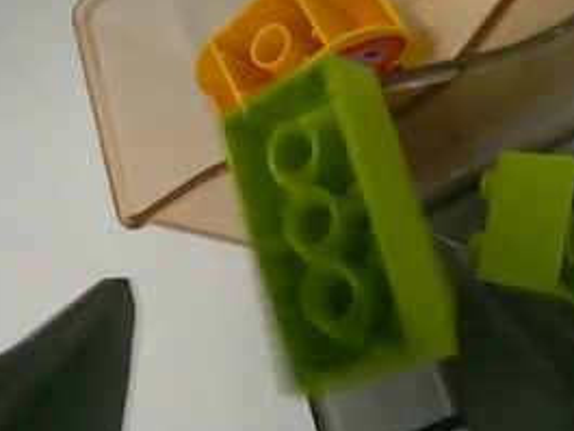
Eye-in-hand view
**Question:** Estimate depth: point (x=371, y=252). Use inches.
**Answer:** Approximately 4.9 in.

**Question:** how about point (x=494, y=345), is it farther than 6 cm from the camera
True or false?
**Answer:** true

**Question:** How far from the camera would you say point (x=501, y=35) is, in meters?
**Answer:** I'd estimate 0.193 m.

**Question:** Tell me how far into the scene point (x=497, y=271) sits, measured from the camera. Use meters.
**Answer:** Approximately 0.197 m.

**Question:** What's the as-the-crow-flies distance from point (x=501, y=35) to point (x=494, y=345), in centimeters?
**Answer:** Around 9.9 cm, point to point.

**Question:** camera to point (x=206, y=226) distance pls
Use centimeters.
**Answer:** It's about 24.3 cm away.

